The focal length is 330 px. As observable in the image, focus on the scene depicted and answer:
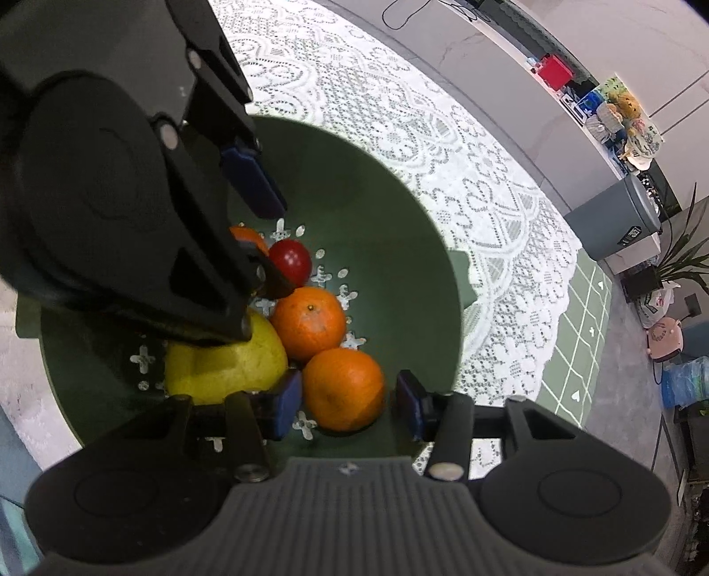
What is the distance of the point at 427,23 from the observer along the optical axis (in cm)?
105.2

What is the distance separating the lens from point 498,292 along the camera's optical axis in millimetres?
295

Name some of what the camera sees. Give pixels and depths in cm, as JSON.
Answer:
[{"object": "dark green colander bowl", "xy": [377, 213], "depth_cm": 19.2}, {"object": "yellow fruit", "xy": [222, 368], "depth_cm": 13.3}, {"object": "small red fruit", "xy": [290, 260], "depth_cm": 18.8}]

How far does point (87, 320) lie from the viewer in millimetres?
125

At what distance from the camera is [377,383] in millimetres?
143

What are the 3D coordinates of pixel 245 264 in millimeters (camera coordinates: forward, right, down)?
(105, -34, -11)

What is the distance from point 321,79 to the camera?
1.010 feet

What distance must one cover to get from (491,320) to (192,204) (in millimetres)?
267

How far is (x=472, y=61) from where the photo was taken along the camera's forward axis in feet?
3.553

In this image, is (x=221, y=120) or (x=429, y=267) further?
(x=429, y=267)

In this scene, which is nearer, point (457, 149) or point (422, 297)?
point (422, 297)

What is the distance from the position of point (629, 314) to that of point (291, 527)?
191.0 centimetres

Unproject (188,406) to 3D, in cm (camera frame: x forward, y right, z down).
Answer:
(8.1, -4.5, 3.0)

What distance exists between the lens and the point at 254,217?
0.213 metres

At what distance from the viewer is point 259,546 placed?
37 mm

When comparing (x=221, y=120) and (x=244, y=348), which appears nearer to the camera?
(x=221, y=120)

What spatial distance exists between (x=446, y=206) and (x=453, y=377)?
20.6cm

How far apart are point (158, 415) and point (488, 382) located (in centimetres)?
25.3
